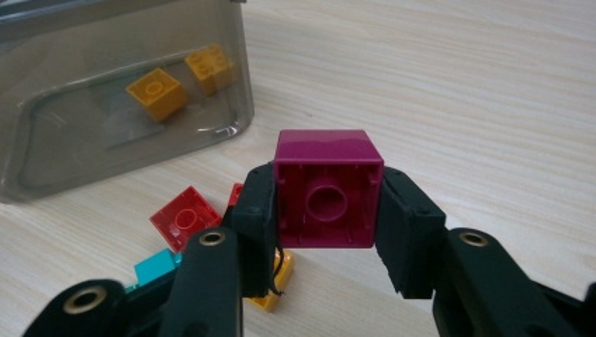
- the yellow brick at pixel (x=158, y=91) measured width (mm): 34
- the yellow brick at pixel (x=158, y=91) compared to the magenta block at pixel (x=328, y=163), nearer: magenta block
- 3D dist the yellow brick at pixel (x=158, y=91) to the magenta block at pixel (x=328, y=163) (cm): 20.7
